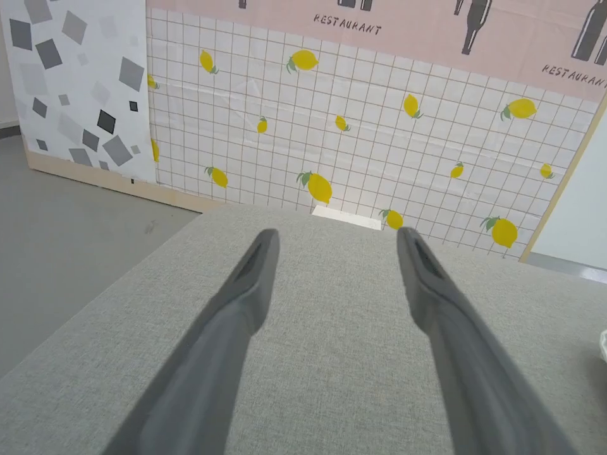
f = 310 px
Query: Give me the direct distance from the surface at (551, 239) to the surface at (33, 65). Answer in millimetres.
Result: 1899 millimetres.
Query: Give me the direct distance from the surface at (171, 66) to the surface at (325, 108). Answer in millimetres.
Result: 482 millimetres.
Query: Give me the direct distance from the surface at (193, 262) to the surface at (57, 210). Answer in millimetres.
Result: 1015 millimetres.
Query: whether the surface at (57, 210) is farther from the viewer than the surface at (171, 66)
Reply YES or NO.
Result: YES.
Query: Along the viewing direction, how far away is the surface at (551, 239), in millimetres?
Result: 1062 millimetres.
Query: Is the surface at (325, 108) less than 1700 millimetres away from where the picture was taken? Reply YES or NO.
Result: YES.
